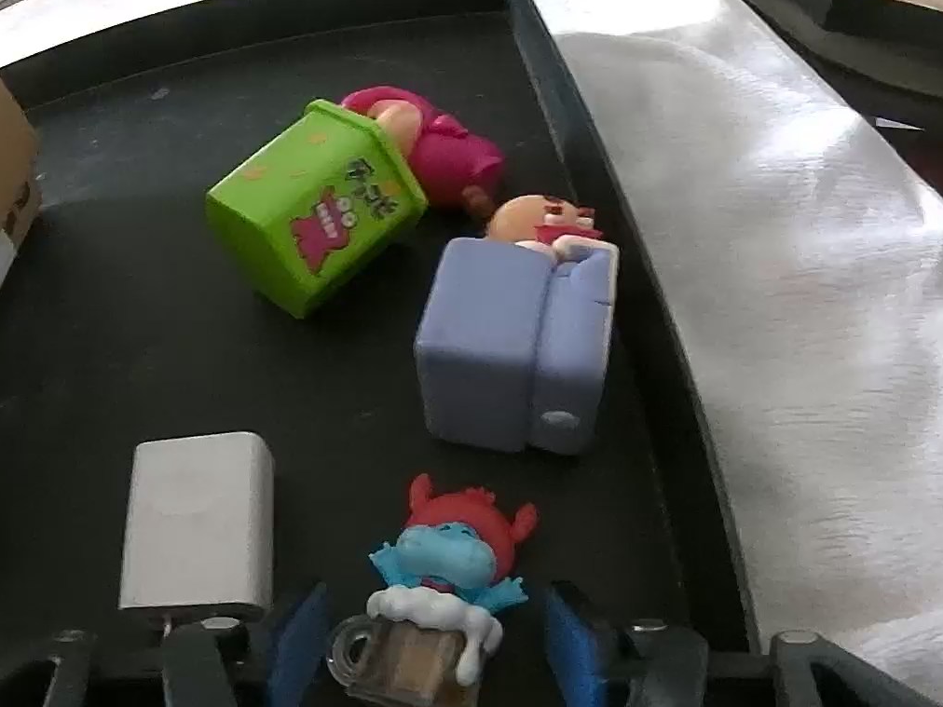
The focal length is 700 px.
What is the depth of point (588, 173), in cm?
20.6
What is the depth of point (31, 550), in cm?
16.9
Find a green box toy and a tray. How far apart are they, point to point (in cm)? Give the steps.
Green box toy: pixel (314, 206), depth ≈ 17.7 cm
Tray: pixel (128, 332), depth ≈ 20.9 cm
Offset in the image plane ≈ 7.3 cm
Depth offset = 20.9 − 17.7 = 3.2 cm
Total distance = √(offset in the image plane² + depth offset²) = √(7.3² + 3.2²) = 8.0 cm
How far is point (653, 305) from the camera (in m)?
0.163
